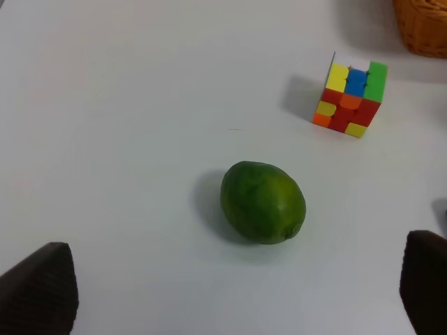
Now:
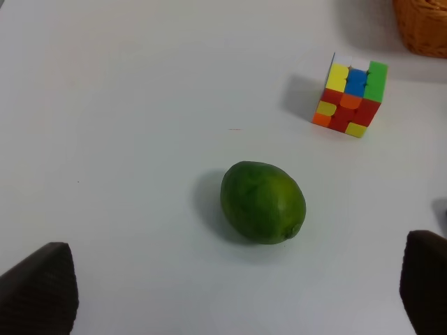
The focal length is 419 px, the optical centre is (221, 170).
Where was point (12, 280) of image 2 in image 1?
on the gripper
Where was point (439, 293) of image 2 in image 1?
on the gripper
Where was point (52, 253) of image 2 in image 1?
on the gripper
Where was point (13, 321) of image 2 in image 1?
on the gripper
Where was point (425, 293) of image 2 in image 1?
on the gripper
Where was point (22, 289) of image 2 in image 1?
on the gripper
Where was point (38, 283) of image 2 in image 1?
on the gripper
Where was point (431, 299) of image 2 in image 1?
on the gripper
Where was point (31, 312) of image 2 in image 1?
on the gripper
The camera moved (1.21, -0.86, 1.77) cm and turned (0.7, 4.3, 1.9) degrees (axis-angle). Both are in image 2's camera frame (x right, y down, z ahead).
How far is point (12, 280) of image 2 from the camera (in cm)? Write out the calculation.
Match in image 1: it moves with the camera, so can't triangulate
Depth ≈ 9.5 cm
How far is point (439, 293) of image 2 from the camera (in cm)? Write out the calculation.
Match in image 1: it moves with the camera, so can't triangulate
Depth ≈ 9.8 cm
